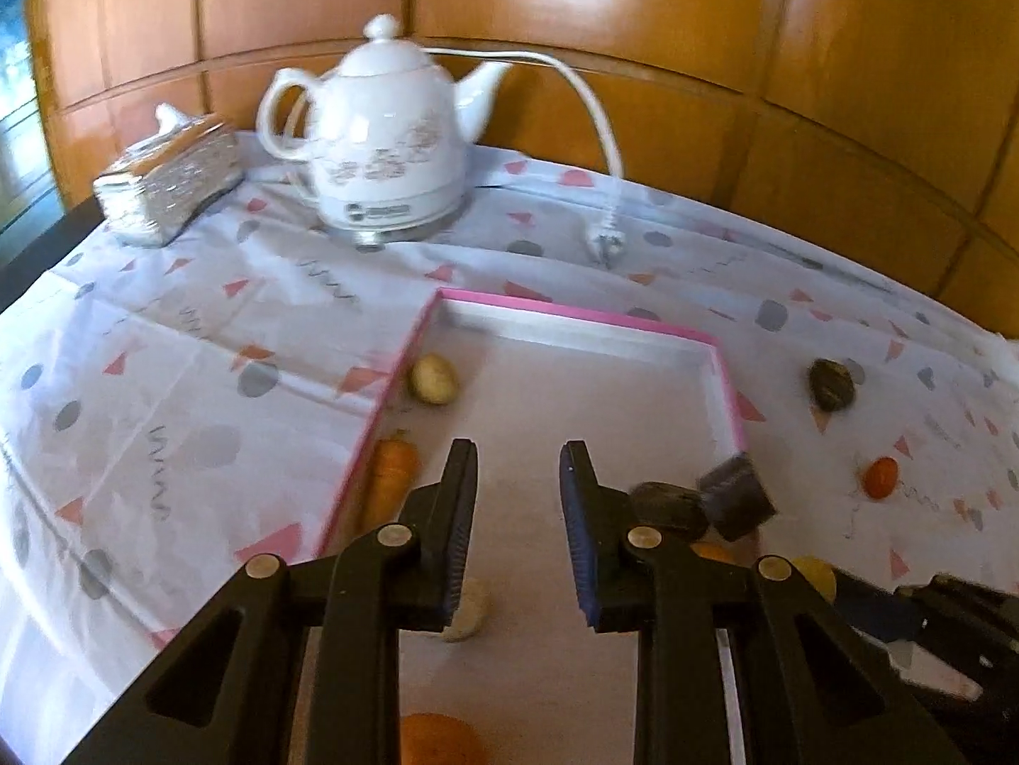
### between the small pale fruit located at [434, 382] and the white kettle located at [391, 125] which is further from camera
The white kettle

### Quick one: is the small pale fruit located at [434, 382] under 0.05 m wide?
Yes

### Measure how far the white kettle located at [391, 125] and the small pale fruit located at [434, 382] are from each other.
8.2 in

